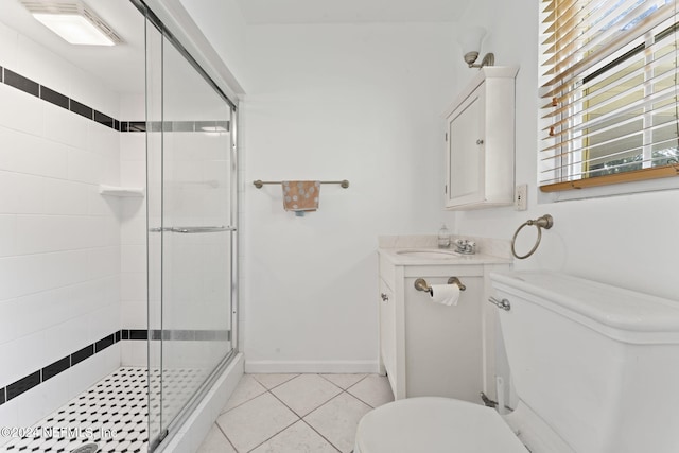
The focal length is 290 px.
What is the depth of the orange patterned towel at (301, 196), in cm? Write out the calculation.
Endpoints: (282, 196), (319, 196)
Actual size ~ 23.8 cm
Size in the image = 319 - 282 = 37 px
Depth = focal length * actual size / size in the image = 290 * 23.8 / 37 = 186.5 cm
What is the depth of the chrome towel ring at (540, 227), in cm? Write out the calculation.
Endpoints: (547, 213), (517, 259)
Actual size ~ 20.3 cm
Size in the image = sqrt((547 - 517)**2 + (259 - 213)**2) = 55 px
Depth = focal length * actual size / size in the image = 290 * 20.3 / 55 = 107.0 cm
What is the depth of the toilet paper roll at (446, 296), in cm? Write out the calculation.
Endpoints: (431, 294), (460, 294)
Actual size ~ 12.6 cm
Size in the image = 460 - 431 = 29 px
Depth = focal length * actual size / size in the image = 290 * 12.6 / 29 = 126.0 cm
